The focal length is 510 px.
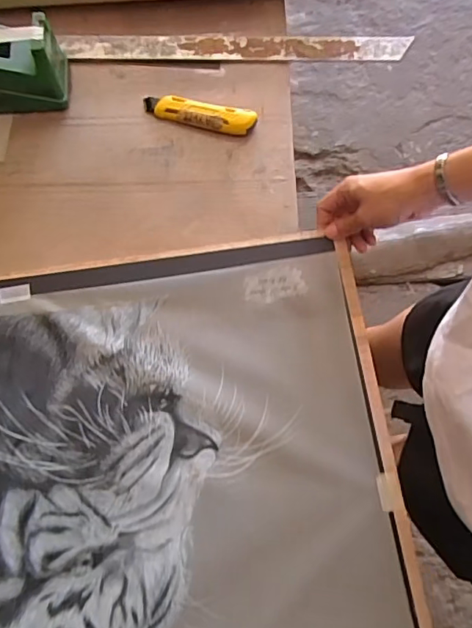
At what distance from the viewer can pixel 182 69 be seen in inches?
27.22

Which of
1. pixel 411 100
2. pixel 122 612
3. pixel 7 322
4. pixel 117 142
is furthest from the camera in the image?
pixel 411 100

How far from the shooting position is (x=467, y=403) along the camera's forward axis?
473 mm

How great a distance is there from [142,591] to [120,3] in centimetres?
73.7

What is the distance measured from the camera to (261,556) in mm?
522

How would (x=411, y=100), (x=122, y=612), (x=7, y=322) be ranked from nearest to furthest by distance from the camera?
(x=122, y=612) < (x=7, y=322) < (x=411, y=100)

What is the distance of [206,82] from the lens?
0.690 m

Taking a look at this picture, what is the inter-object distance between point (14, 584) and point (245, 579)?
23.1 cm

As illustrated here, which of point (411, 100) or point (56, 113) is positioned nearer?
point (56, 113)

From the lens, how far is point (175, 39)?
69.2cm

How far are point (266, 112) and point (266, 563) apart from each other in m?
0.537

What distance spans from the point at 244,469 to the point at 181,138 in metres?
0.413

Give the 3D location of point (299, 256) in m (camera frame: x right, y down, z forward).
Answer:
(0.071, -0.066, 0.591)

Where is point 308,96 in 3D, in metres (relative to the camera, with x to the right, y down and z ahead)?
(0.226, -0.684, 1.616)

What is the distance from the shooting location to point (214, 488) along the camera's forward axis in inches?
21.09

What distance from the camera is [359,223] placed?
0.583 m

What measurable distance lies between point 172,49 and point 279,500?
589mm

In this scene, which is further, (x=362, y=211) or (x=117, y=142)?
(x=117, y=142)

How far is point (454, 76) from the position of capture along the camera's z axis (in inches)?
64.43

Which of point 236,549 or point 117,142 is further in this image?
point 117,142

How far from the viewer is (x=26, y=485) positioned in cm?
53.3

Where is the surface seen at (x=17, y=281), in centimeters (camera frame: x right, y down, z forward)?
(-25.4, -3.8, 58.9)

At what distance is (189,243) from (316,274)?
155mm
